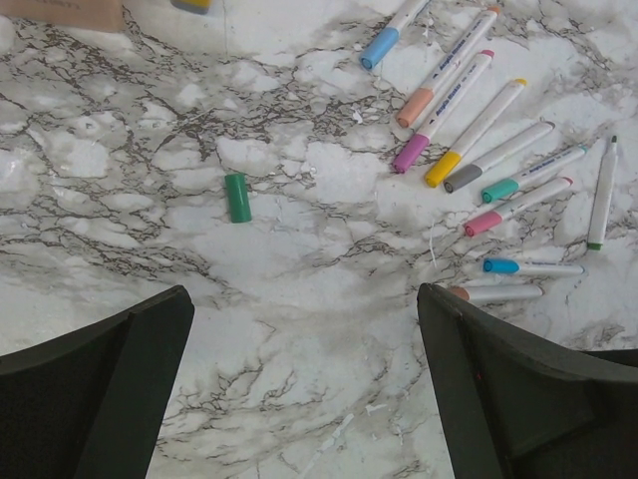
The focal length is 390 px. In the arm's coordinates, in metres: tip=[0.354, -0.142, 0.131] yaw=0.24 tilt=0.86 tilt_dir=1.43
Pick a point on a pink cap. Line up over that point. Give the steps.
Pink cap: at (488, 220)
Going straight down, the gripper lands at: (240, 258)
Gap right in the image ≈ 0.203 m
Gap up in the image ≈ 0.021 m
Image right, in the arm's axes = (cos(yaw), sin(yaw)) = (cos(0.24), sin(0.24)) = (0.971, 0.238)
Image up, in the arm's axes = (-sin(yaw), cos(yaw)) = (-0.238, 0.971)
Move = gap right × image right + gap up × image up = 0.203 × (0.971, 0.238) + 0.021 × (-0.238, 0.971) = (0.192, 0.069) m
Target = tip + move = (0.354, -0.142) + (0.192, 0.069) = (0.546, -0.073) m
Length of the move = √(0.192² + 0.069²) = 0.204 m
Lined up before the move (within 0.02 m)? 0.204 ≥ 0.02, so no
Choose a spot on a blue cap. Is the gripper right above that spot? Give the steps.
Blue cap: at (386, 39)
Going straight down, the gripper lands at: (240, 258)
Gap right in the image ≈ 0.100 m
Gap up in the image ≈ 0.147 m
Image right, in the arm's axes = (cos(yaw), sin(yaw)) = (cos(0.24), sin(0.24)) = (0.971, 0.238)
Image up, in the arm's axes = (-sin(yaw), cos(yaw)) = (-0.238, 0.971)
Move = gap right × image right + gap up × image up = 0.100 × (0.971, 0.238) + 0.147 × (-0.238, 0.971) = (0.062, 0.167) m
Target = tip + move = (0.354, -0.142) + (0.062, 0.167) = (0.416, 0.025) m
Length of the move = √(0.062² + 0.167²) = 0.178 m
Lined up (within 0.02 m)? 0.178 ≥ 0.02, so no
